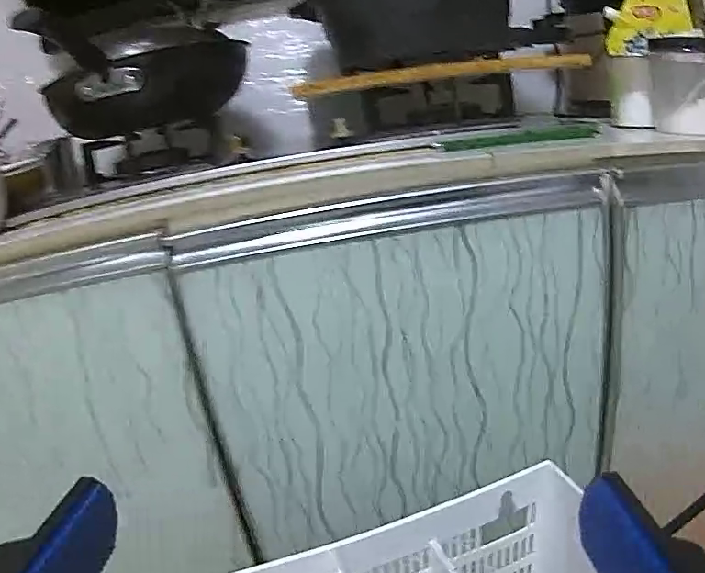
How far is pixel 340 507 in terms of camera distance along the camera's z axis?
2.096ft

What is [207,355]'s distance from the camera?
569mm

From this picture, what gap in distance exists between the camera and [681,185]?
525mm

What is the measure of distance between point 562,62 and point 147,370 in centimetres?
62.6

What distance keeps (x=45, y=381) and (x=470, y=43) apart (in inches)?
26.62

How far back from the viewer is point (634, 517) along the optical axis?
0.284 ft

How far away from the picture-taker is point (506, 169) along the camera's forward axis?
527 mm

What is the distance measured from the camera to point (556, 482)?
29.8 cm

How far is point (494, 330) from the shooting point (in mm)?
577

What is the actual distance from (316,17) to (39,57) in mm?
606

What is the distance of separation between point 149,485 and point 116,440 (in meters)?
0.071

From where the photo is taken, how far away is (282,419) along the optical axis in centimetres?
59.6

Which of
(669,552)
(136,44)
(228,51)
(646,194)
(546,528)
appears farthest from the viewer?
(228,51)

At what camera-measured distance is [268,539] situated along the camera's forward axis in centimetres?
65.1

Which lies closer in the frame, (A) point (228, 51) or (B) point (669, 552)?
(B) point (669, 552)

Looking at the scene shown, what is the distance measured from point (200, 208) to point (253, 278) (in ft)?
0.282

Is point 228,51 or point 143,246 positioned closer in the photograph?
point 143,246

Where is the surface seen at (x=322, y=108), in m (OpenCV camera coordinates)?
(-0.057, -0.344, 1.056)

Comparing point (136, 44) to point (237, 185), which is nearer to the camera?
point (237, 185)

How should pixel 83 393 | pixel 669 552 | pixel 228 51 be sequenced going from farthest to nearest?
pixel 228 51 > pixel 83 393 > pixel 669 552

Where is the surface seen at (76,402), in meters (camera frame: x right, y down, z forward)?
(-0.313, 0.127, 0.575)

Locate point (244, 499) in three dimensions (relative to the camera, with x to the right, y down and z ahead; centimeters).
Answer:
(-12.8, 25.2, 62.8)

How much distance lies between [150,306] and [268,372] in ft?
0.461
